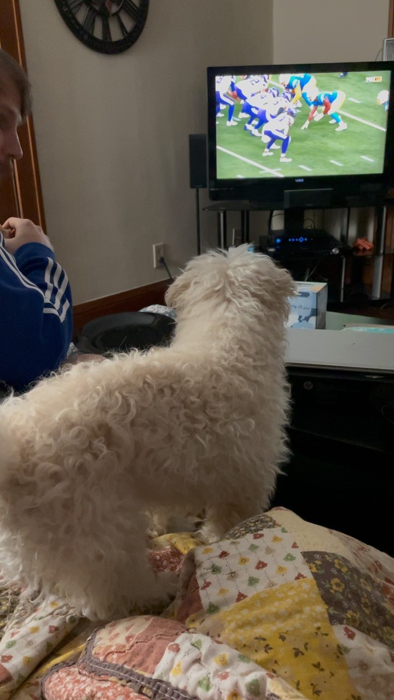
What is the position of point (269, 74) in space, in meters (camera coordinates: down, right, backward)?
(-1.43, 0.38, -2.84)

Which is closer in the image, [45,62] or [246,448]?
[246,448]

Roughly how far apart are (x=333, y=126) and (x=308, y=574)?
273cm

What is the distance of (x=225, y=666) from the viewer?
635 mm

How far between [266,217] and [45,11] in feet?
6.25

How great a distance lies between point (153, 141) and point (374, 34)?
1497mm

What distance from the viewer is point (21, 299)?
0.91 meters

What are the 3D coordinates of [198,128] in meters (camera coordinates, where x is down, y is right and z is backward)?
(-1.32, 0.01, -3.24)

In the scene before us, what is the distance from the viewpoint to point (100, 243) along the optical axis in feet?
9.32

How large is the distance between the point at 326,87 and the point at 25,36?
1528 mm

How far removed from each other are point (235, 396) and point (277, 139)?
2.34 m

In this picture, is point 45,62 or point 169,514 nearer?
point 169,514

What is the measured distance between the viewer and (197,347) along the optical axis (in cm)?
105

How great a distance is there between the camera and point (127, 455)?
2.79 ft

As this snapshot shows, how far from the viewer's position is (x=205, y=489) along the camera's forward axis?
41.4 inches

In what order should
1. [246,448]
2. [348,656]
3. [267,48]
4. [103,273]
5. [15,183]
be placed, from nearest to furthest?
[348,656], [246,448], [15,183], [103,273], [267,48]

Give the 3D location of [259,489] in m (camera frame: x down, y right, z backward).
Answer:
(0.30, 0.13, -1.17)

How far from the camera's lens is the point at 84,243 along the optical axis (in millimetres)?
2760

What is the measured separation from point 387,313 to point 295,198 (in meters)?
0.91

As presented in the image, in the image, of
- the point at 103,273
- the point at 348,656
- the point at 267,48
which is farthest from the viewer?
the point at 267,48

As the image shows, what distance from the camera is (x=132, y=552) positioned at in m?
0.89

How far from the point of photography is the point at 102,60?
8.56 ft

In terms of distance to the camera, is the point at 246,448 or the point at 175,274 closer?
the point at 246,448
